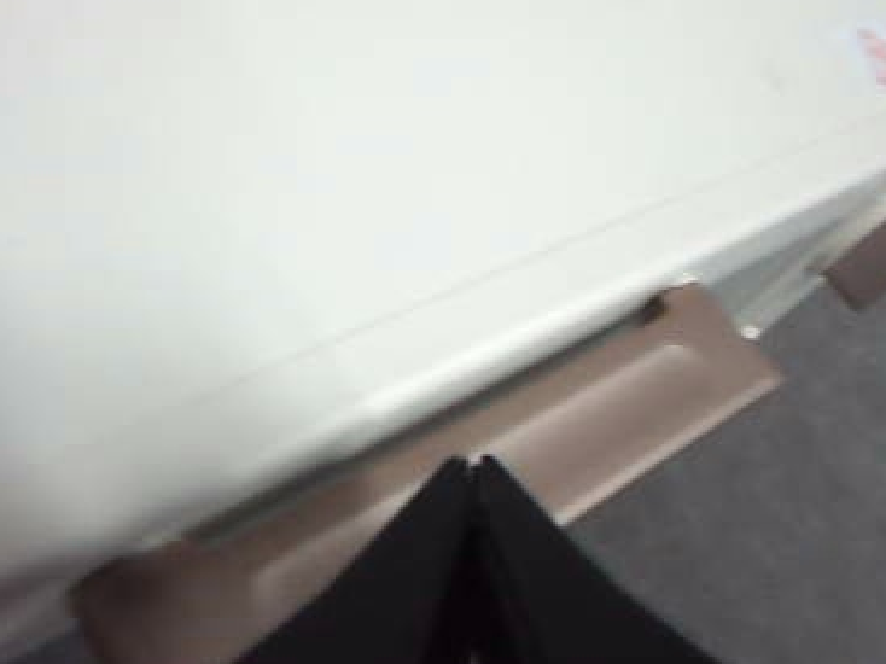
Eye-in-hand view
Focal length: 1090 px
Operator: I need the approach-axis distance from the fingertips to the beige handle at pixel x=660, y=394. [centimetres] Roughly is fine. Number only.
Robot: 8
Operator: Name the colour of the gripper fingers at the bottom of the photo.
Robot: Black
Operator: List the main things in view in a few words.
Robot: White surface, brown panels, grey floor, black gripper
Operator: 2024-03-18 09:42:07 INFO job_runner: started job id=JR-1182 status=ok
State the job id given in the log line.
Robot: JR-1182
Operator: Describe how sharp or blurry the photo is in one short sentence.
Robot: The photo is blurry, with soft edges throughout.
